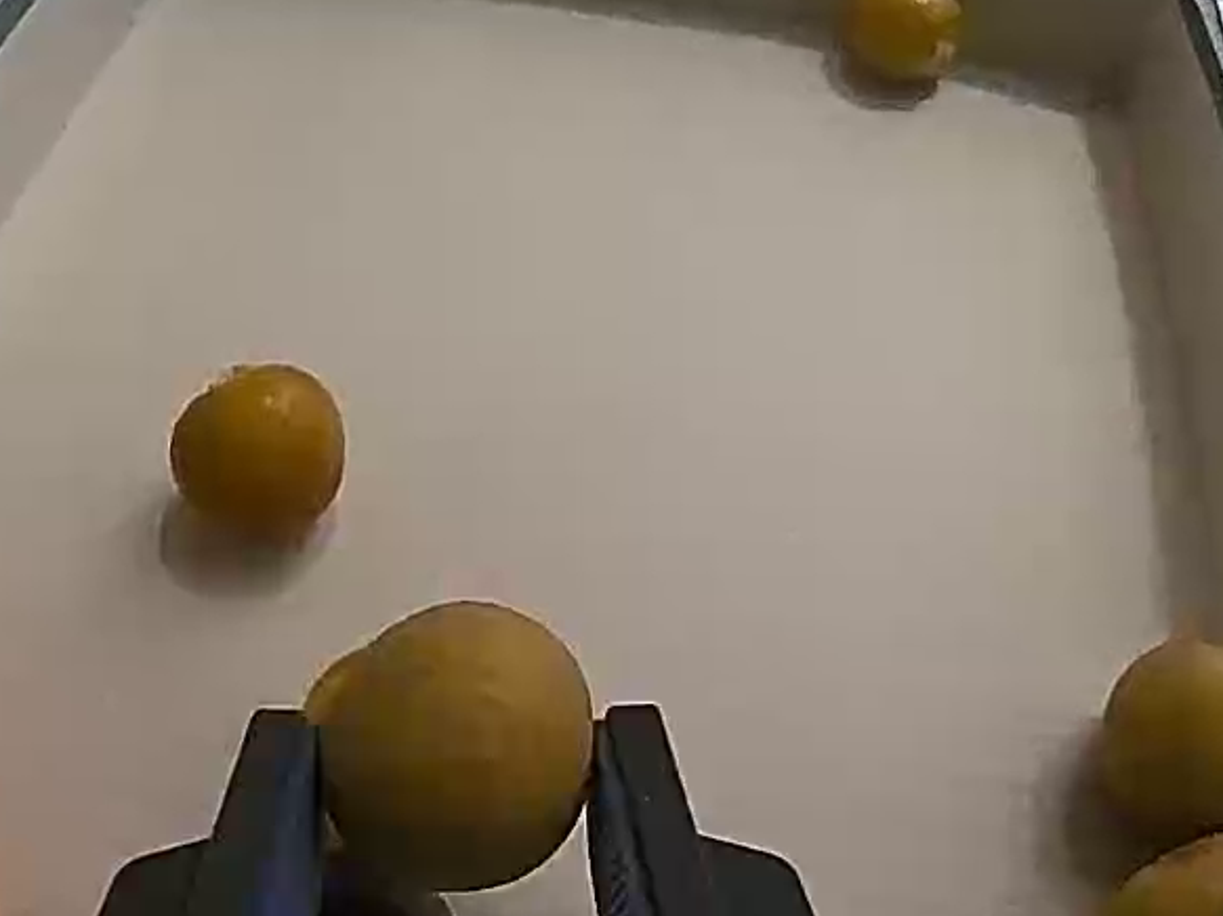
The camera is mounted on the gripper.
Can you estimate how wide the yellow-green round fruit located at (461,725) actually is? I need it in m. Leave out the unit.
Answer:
0.024
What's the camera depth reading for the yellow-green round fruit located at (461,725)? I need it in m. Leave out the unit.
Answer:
0.107
